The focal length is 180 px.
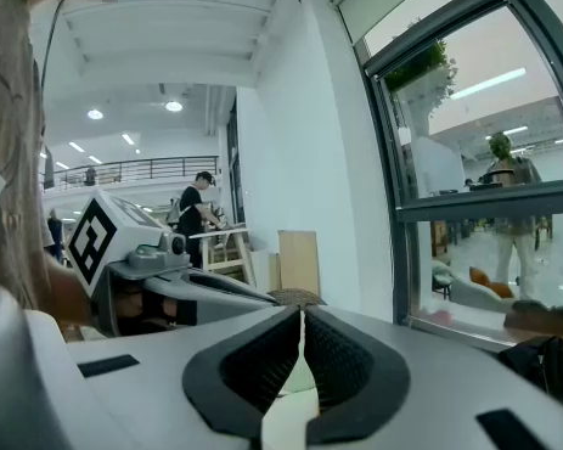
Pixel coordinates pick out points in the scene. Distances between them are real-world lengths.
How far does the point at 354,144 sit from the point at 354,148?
0.03 m

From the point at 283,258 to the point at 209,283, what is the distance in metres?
1.38

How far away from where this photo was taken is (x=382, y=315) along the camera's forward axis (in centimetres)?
81.1

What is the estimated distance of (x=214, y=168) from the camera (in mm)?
6361

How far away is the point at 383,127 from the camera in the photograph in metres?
0.77

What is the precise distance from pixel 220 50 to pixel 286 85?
108.6cm

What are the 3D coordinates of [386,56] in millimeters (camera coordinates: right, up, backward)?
(513, 864, -626)

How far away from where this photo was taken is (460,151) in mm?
502

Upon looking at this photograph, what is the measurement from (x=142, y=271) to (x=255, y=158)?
2.08m

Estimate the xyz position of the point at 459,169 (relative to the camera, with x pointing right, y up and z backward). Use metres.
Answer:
(0.715, 0.218, -0.523)

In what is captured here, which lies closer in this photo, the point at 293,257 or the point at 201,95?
the point at 293,257

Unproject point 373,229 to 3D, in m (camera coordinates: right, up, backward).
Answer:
(0.425, -0.024, -0.780)

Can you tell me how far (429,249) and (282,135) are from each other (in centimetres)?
131.0

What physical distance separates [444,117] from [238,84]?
2.02 meters

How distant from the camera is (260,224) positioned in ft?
6.96

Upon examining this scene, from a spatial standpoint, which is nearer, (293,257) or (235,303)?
(235,303)

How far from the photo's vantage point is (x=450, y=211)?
56.3cm

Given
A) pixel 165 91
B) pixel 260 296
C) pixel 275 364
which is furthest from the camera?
pixel 165 91

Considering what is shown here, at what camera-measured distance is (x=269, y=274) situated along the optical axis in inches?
71.13

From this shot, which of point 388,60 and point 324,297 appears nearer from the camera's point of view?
point 388,60

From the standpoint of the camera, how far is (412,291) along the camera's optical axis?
0.88 m

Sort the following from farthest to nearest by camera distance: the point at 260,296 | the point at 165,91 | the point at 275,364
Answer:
the point at 165,91 > the point at 260,296 > the point at 275,364

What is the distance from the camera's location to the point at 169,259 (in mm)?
163
